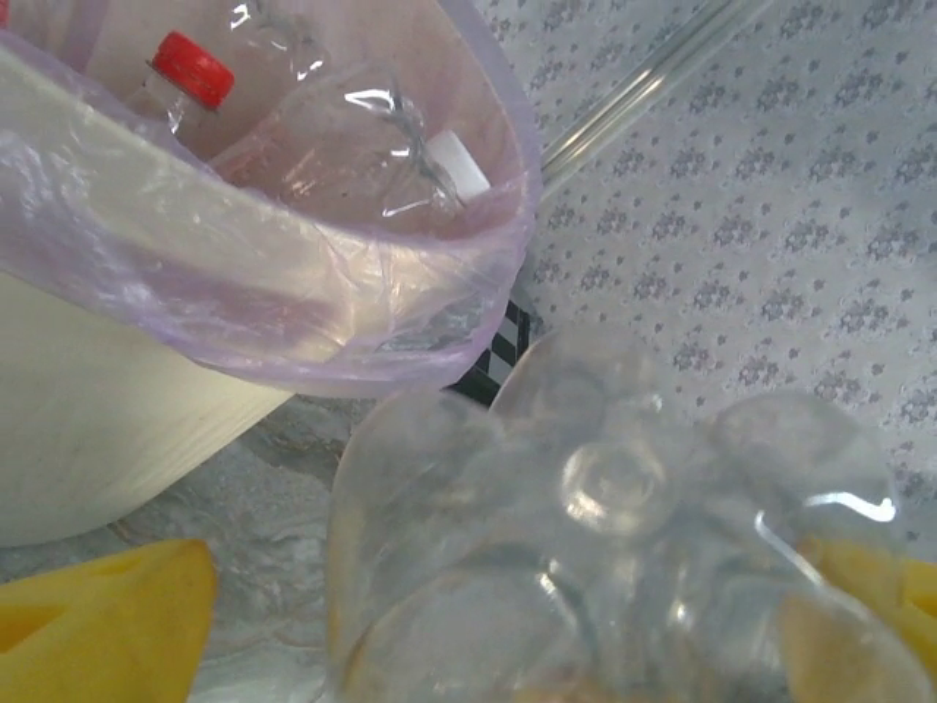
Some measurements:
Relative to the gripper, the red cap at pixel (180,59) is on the left.
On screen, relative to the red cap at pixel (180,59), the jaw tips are lower.
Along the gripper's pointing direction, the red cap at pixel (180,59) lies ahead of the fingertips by 7.7 inches.
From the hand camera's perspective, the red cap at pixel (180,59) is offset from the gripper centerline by 3.1 inches up.
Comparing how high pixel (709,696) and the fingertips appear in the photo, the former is lower.
